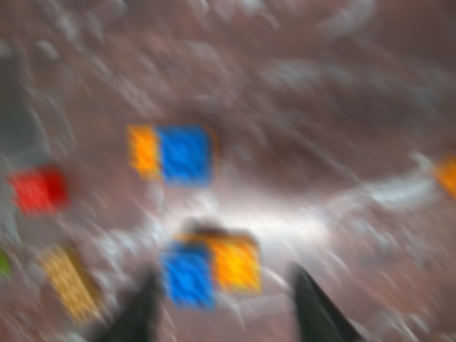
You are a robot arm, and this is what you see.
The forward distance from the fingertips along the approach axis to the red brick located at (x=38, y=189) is 4 inches.
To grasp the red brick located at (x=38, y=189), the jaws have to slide left.
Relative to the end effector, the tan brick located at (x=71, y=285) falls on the left.
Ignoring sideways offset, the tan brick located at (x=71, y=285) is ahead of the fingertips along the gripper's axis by 3 inches.
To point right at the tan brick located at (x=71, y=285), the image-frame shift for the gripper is down.
